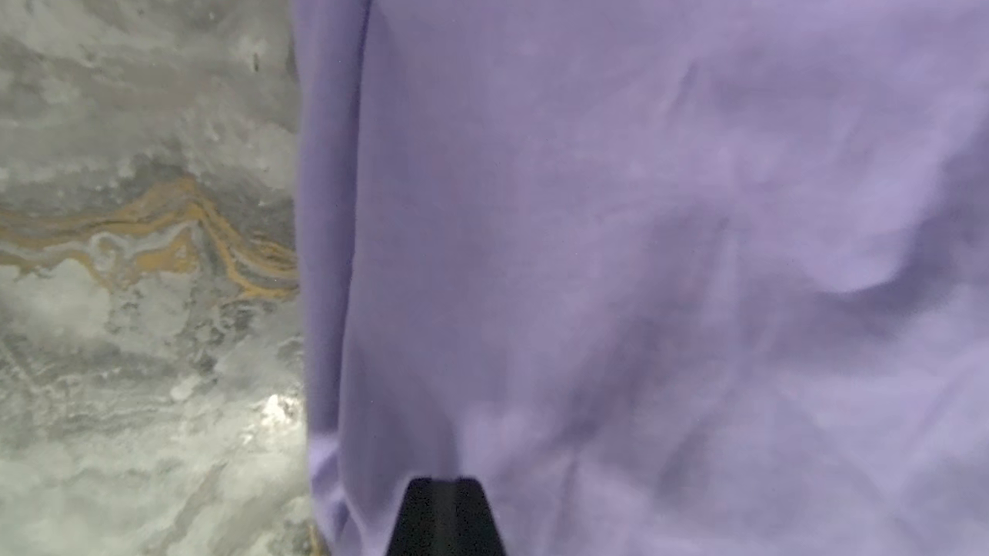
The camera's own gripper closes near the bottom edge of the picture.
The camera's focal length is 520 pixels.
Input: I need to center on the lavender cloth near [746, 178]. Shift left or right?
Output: Right
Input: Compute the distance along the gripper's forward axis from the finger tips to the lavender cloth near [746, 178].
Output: 2.1 cm
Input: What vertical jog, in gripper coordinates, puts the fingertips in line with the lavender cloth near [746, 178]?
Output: Up: 5.3 cm
